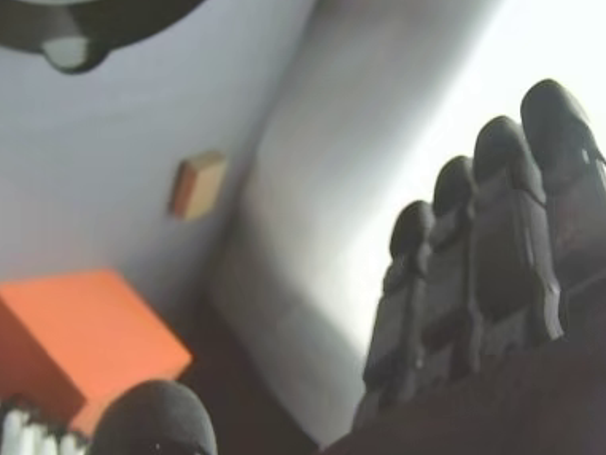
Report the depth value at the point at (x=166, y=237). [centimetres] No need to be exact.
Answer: 49 cm
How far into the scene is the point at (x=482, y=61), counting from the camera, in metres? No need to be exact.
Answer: 0.36 m
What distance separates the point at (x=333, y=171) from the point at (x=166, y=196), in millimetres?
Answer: 132 mm
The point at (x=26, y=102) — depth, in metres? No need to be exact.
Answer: 0.30 m
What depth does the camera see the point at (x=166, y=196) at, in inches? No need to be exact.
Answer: 17 in
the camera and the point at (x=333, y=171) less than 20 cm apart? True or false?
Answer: false
